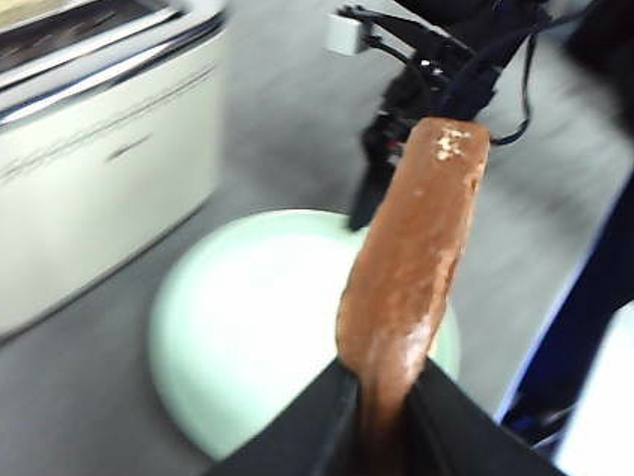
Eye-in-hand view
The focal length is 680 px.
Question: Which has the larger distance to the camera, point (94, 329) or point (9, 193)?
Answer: I'd go with point (94, 329).

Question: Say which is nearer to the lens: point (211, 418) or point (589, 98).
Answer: Pretty sure it's point (211, 418).

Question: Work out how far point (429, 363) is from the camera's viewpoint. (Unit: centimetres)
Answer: It's 11.8 cm away.

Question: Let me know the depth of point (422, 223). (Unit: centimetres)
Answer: Looks like 11.9 cm.

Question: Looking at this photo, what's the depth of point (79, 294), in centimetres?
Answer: I'd estimate 51.6 cm.

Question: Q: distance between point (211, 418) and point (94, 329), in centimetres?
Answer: They're about 11.9 cm apart.

